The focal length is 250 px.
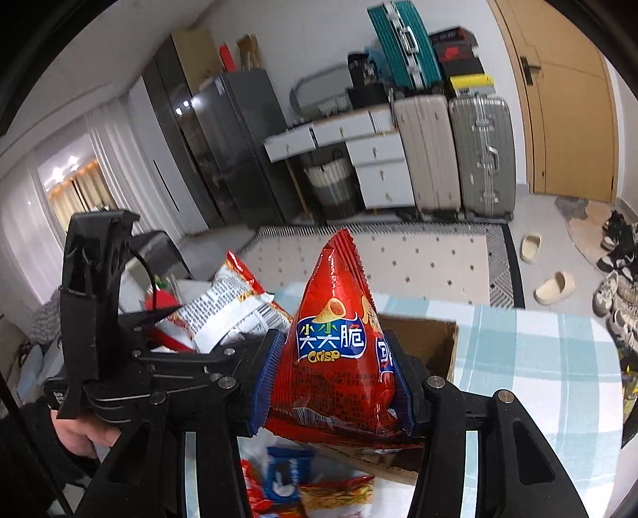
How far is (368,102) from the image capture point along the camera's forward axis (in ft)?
4.63

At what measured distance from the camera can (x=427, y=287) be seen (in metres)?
1.23

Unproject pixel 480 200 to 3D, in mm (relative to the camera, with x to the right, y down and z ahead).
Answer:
(1036, -528, 1399)

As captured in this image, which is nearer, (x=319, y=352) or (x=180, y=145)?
(x=319, y=352)

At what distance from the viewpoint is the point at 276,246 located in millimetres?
2158

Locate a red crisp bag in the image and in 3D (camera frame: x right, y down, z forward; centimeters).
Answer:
[339, 350], at (0.3, 2.8, 9.1)

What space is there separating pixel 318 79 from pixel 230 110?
36.49 inches

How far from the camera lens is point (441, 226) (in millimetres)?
1622

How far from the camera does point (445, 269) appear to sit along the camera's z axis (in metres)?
1.28

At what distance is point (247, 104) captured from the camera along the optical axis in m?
1.87

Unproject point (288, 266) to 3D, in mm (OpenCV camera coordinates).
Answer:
(-311, -73, 1785)

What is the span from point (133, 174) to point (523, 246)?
4359 millimetres

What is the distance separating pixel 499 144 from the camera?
1.09 metres

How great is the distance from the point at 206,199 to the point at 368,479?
3248 millimetres

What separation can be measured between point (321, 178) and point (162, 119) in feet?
7.56

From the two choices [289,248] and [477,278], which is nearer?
[477,278]

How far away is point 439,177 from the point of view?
147.9cm

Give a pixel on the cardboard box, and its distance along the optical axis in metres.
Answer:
(431, 342), 0.279 metres

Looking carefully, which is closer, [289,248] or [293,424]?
[293,424]
